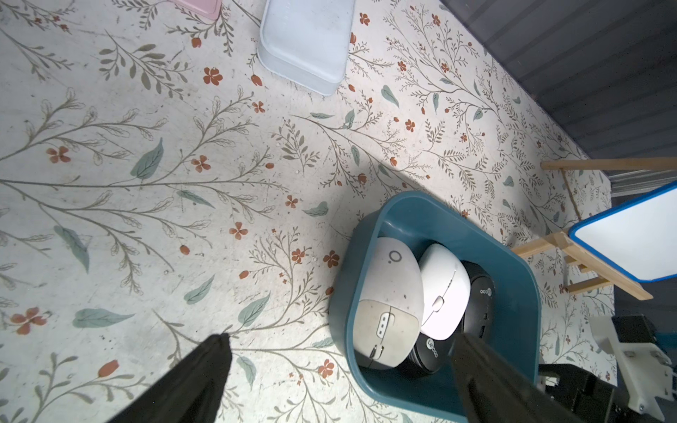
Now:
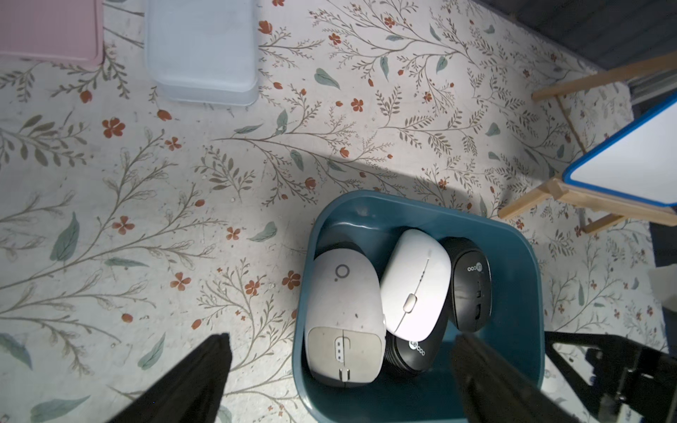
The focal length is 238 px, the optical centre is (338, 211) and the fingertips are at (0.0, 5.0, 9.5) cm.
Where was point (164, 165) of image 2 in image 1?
[247, 122]
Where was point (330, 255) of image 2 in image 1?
[385, 241]
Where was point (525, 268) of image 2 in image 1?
[528, 301]
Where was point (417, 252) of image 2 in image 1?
[446, 262]
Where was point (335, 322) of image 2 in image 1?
[385, 298]
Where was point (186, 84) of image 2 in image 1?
[289, 60]
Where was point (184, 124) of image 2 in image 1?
[271, 94]
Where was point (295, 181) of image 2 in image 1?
[350, 173]
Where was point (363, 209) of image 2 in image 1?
[408, 212]
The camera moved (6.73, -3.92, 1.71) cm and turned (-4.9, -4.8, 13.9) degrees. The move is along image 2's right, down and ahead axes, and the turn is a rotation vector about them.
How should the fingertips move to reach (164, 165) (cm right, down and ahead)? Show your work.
In image 1: (247, 122)
Lens distortion: small
Without the rotation = (247, 122) rotated by (4.9, 4.8, -13.9) degrees = (246, 124)
Disparity in x = 246 - 164 = 82 px
Pixels from centre = 246 - 338 = -92 px
Depth = (focal length * move right - pixels from centre * move ahead) / disparity = (238 * 6.73 - (-92) * 1.71) / 82 = (1601.74 - (-157.32)) / 82 = 1759.06 / 82 = 21.5 cm
Right of the camera ~ -15.8 cm
Down from the camera ~ -3.9 cm
Offset = (right, down, depth) - fingertips = (-15.8, -3.9, 21.5) - (0.0, 5.0, 9.5) = (-15.8, -8.9, 12.0) cm
If I closed now, would that point be between the fingertips? no
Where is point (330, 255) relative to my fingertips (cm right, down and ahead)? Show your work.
In image 1: (385, 241)
Lens distortion: small
Without the rotation = (385, 241) rotated by (4.9, 4.8, -13.9) degrees = (409, 206)
Disparity in x = 409 - 330 = 79 px
Pixels from centre = 409 - 338 = 71 px
Depth = (focal length * move right - pixels from centre * move ahead) / disparity = (238 * 6.73 - 71 * 1.71) / 79 = (1601.74 - 121.41) / 79 = 1480.33 / 79 = 18.7 cm
Right of the camera ~ -0.6 cm
Down from the camera ~ 3.3 cm
Offset = (right, down, depth) - fingertips = (-0.6, 3.3, 18.7) - (0.0, 5.0, 9.5) = (-0.6, -1.7, 9.2) cm
If I closed now, would that point be between the fingertips? no
